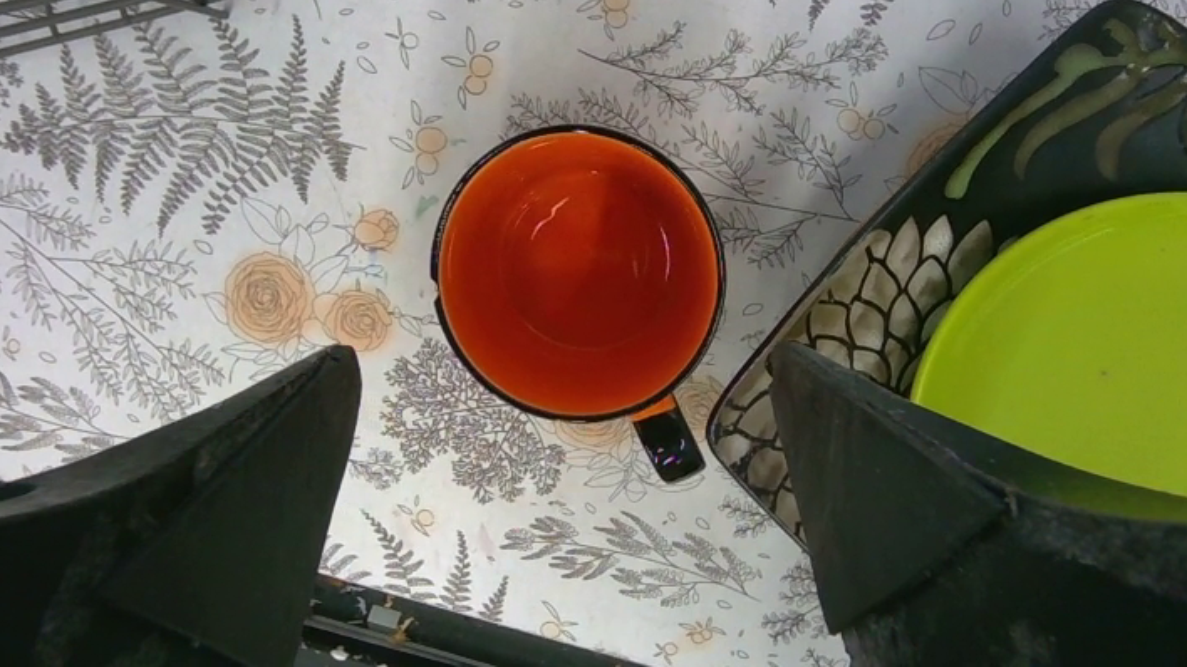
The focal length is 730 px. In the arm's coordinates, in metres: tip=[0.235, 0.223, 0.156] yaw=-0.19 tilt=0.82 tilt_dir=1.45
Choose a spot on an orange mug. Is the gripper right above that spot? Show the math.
Orange mug: pixel (577, 252)
Going straight down, the gripper lands at: (594, 299)
Offset right in the picture ≈ -0.007 m
Offset up in the picture ≈ 0.019 m
Picture right, in the arm's axes = (cos(yaw), sin(yaw)) = (cos(-0.19), sin(-0.19)) = (0.982, -0.189)
Picture up, in the arm's axes = (-sin(yaw), cos(yaw)) = (0.189, 0.982)
Move = offset right × picture right + offset up × picture up = -0.007 × (0.982, -0.189) + 0.019 × (0.189, 0.982) = (-0.003, 0.020) m
Target = tip + move = (0.235, 0.223) + (-0.003, 0.020) = (0.232, 0.243) m
Length of the move = √((-0.003)² + 0.020²) = 0.02022 m
Lined up (within 0.02 m)? 0.02022 ≥ 0.02, so no
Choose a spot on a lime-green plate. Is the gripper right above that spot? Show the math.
Lime-green plate: pixel (1100, 349)
Going straight down, the gripper lands at: (594, 299)
Offset right in the picture ≈ 0.162 m
Offset up in the picture ≈ -0.011 m
Picture right, in the arm's axes = (cos(yaw), sin(yaw)) = (cos(-0.19), sin(-0.19)) = (0.982, -0.189)
Picture up, in the arm's axes = (-sin(yaw), cos(yaw)) = (0.189, 0.982)
Move = offset right × picture right + offset up × picture up = 0.162 × (0.982, -0.189) + (-0.011) × (0.189, 0.982) = (0.157, -0.041) m
Target = tip + move = (0.235, 0.223) + (0.157, -0.041) = (0.392, 0.182) m
Length of the move = √(0.157² + (-0.041)²) = 0.162 m
Lined up (within 0.02 m)? 0.162 ≥ 0.02, so no
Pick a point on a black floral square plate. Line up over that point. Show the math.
Black floral square plate: pixel (1130, 114)
Going straight down, the gripper lands at: (594, 299)
Offset right in the picture ≈ 0.167 m
Offset up in the picture ≈ 0.063 m
Picture right, in the arm's axes = (cos(yaw), sin(yaw)) = (cos(-0.19), sin(-0.19)) = (0.982, -0.189)
Picture up, in the arm's axes = (-sin(yaw), cos(yaw)) = (0.189, 0.982)
Move = offset right × picture right + offset up × picture up = 0.167 × (0.982, -0.189) + 0.063 × (0.189, 0.982) = (0.176, 0.030) m
Target = tip + move = (0.235, 0.223) + (0.176, 0.030) = (0.411, 0.253) m
Length of the move = √(0.176² + 0.030²) = 0.179 m
Lined up before the move (within 0.02 m)? 0.179 ≥ 0.02, so no
